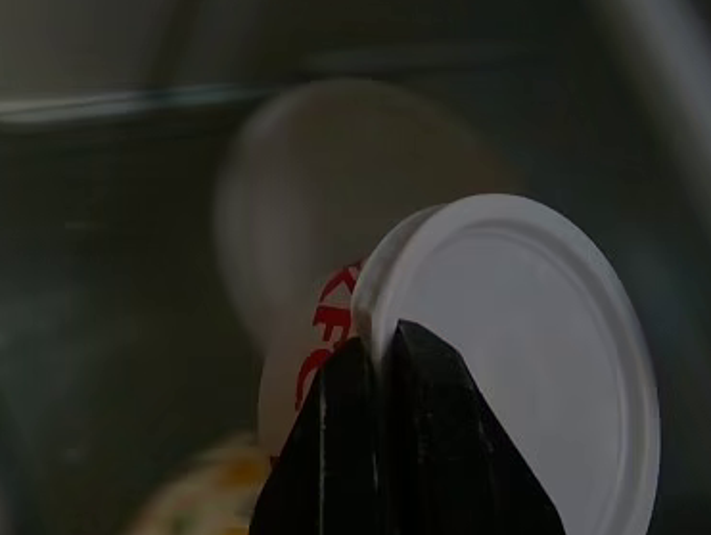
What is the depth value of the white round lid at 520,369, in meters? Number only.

0.135

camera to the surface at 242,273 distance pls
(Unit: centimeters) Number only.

27.6

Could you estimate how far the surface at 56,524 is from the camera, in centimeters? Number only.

25.6

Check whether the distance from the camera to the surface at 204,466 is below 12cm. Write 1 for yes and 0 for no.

0

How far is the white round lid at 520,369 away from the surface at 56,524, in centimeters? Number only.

18.8

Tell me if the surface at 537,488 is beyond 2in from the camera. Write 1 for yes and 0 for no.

1

